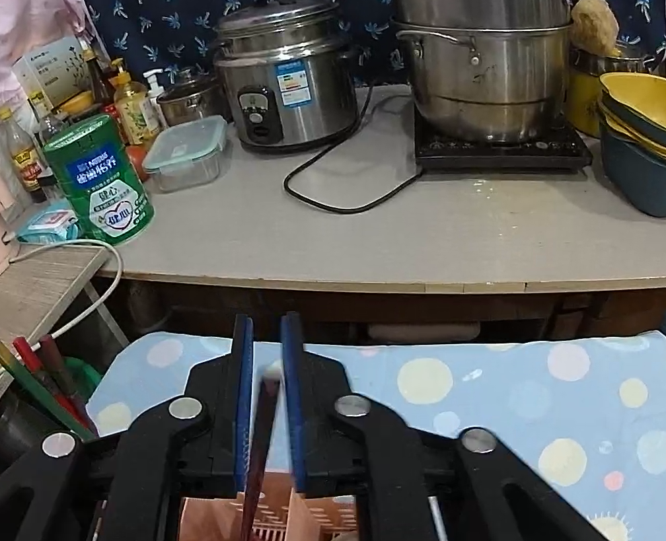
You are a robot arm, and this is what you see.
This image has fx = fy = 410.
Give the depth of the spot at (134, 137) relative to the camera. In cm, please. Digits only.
81.5
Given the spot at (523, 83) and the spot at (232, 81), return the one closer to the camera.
spot at (523, 83)
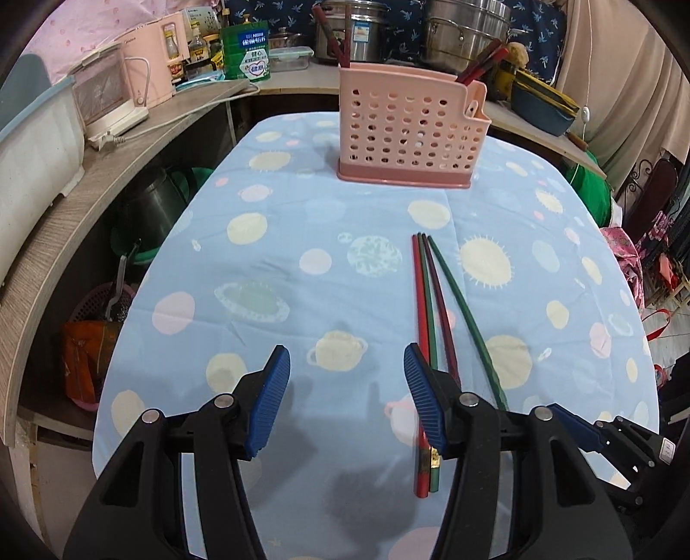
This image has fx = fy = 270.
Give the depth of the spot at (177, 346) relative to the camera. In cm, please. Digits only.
18.9
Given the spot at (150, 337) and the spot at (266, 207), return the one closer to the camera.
spot at (150, 337)
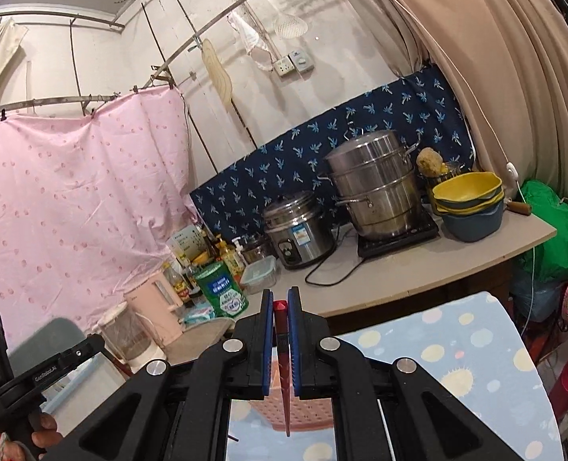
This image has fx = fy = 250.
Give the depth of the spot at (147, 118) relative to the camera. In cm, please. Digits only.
107.9
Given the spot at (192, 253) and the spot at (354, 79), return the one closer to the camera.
spot at (354, 79)
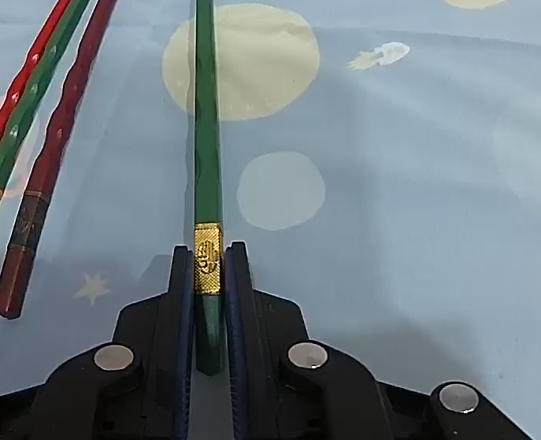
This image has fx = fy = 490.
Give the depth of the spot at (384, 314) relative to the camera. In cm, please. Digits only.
12.1
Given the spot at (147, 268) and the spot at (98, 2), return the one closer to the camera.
spot at (147, 268)
